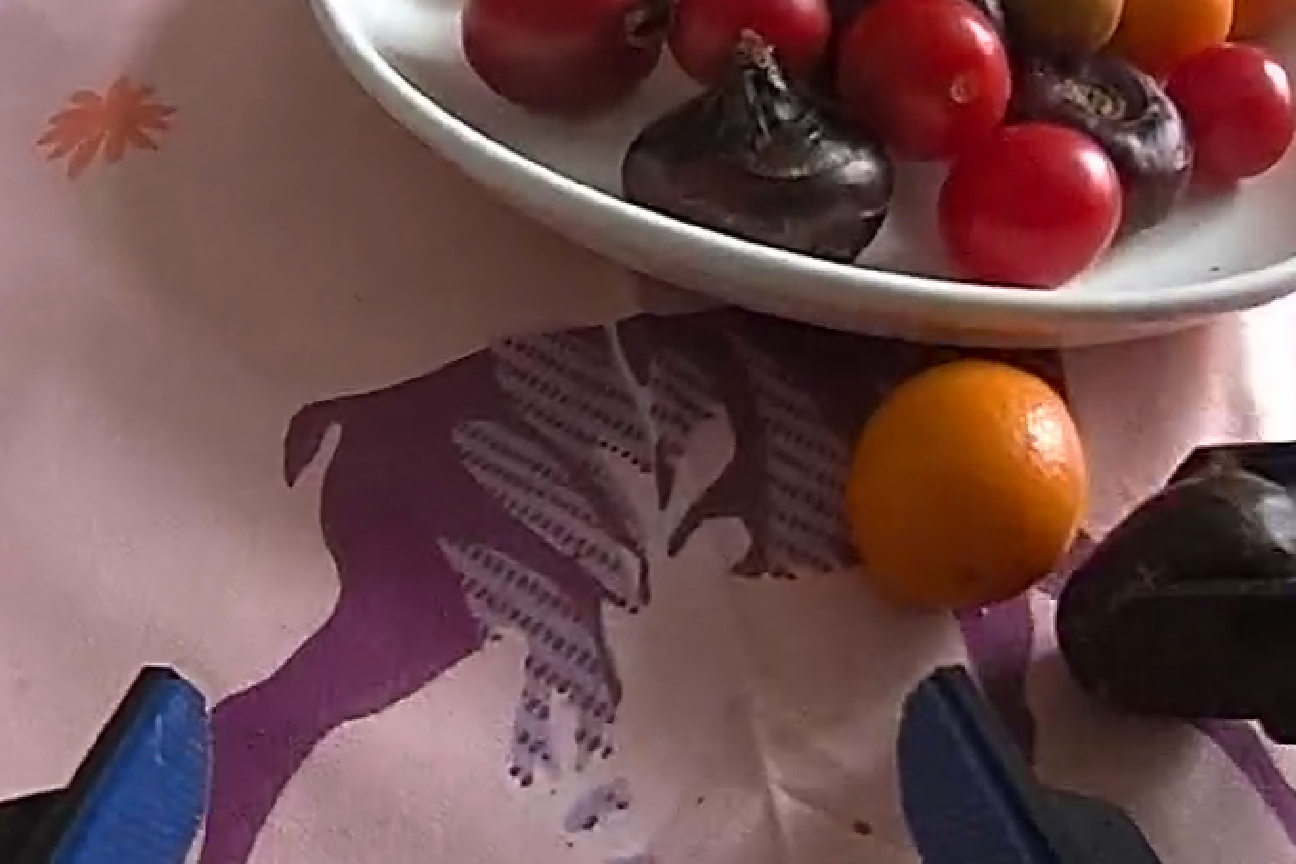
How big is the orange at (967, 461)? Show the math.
Actual size ≈ 3.6 cm
Edges: (967, 358), (967, 610)
Apparent size = 610 - 358 = 252 px
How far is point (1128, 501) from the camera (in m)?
0.180
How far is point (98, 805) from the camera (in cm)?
9.0
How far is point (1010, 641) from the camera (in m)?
0.166
